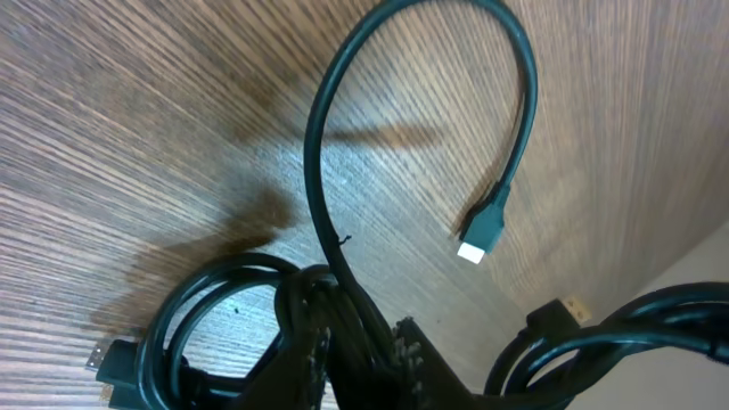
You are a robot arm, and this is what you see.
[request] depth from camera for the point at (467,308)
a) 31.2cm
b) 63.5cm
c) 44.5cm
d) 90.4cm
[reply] a
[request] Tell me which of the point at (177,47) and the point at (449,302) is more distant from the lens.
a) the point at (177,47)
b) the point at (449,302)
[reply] b
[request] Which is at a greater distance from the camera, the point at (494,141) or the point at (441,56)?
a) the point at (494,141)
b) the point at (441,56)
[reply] a
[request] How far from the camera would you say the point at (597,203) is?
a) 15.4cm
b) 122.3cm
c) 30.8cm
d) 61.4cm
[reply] c
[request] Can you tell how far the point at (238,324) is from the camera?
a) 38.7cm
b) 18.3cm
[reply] b
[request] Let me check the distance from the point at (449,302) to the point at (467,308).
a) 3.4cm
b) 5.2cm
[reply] a
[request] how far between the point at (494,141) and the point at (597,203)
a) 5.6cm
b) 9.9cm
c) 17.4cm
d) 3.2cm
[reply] c
